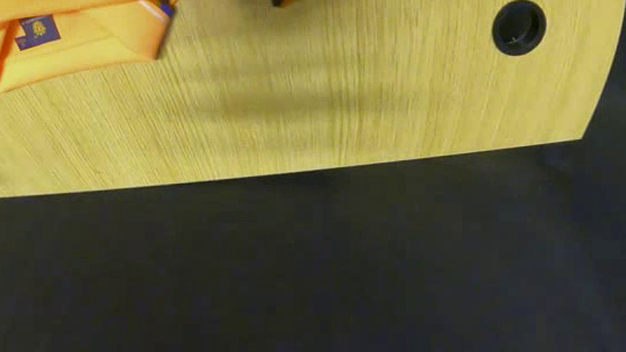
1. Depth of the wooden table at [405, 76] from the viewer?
29.2 cm
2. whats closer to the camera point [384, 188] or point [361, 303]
point [361, 303]
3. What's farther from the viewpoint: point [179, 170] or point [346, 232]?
point [179, 170]
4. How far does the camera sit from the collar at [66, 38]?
21.3 cm
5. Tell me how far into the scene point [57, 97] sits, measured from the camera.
25.0 cm
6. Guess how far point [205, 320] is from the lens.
21.2 cm
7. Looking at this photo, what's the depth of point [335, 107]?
30.4 cm
